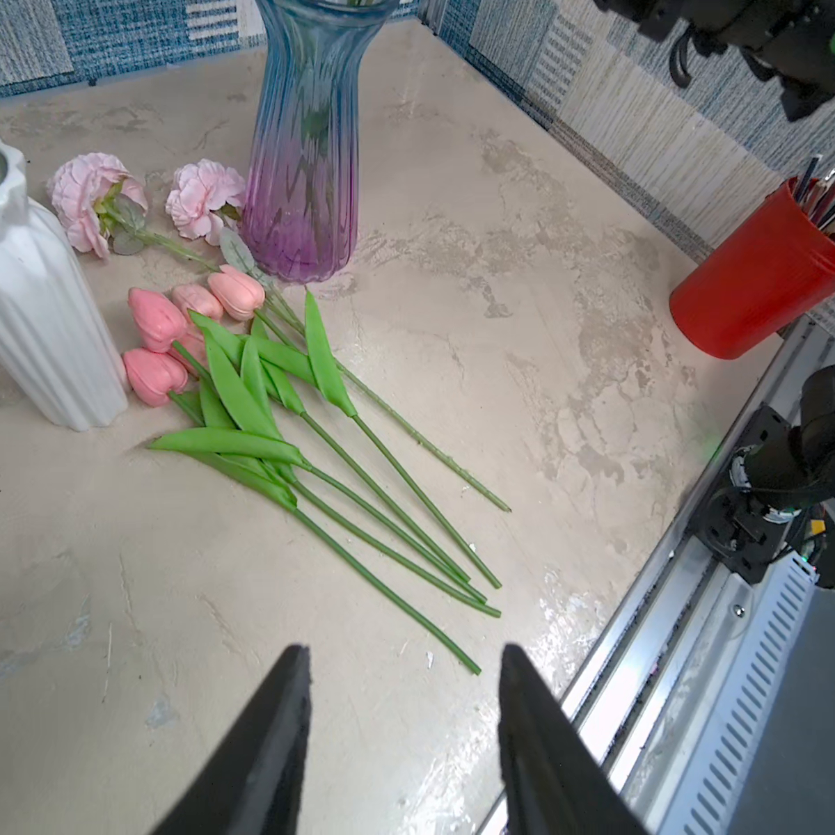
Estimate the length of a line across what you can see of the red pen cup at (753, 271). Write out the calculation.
True span ≈ 10.3 cm
Opposite edges: (726, 240), (794, 318)
Apparent span = √((794 − 726)² + (318 − 240)²) = 103 px
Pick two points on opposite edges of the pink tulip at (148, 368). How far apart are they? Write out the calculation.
True span ≈ 3.8 cm
Opposite edges: (133, 349), (168, 391)
Apparent span = √((168 − 133)² + (391 − 349)²) = 55 px
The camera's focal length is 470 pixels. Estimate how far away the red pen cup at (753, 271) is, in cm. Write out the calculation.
Depth = focal length × true span / apparent span = 470 × 10.3 / 103 = 47.0 cm
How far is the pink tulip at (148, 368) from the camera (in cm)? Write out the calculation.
Depth = focal length × true span / apparent span = 470 × 3.8 / 55 = 32.5 cm
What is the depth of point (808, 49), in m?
0.243
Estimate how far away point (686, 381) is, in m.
0.520
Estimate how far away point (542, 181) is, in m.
0.635
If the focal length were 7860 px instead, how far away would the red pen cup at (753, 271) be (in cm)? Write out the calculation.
Depth = focal length × true span / apparent span = 7860 × 10.3 / 103 = 786.0 cm
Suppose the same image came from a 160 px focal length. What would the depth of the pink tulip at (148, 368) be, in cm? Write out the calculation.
Depth = focal length × true span / apparent span = 160 × 3.8 / 55 = 11.1 cm
